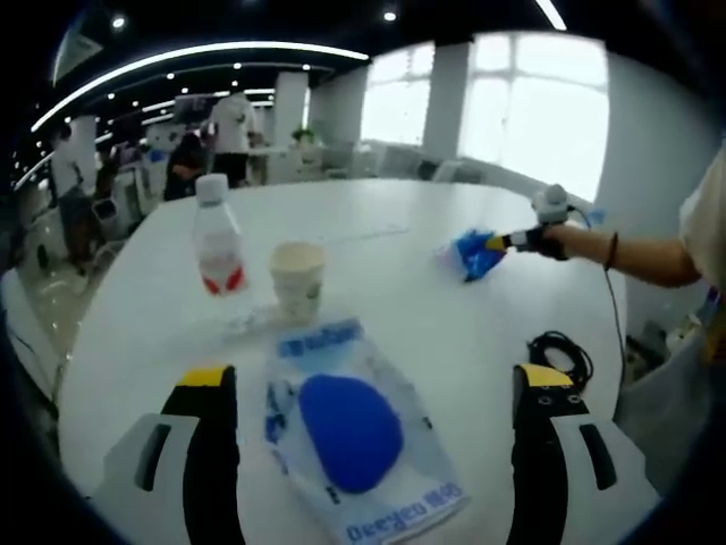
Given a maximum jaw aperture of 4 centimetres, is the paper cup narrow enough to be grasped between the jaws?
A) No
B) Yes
A
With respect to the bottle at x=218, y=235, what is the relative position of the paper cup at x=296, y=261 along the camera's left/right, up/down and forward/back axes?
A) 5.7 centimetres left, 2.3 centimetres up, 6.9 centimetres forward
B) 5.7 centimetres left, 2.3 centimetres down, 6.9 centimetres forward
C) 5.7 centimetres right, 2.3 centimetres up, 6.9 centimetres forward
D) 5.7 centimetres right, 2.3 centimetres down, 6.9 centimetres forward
D
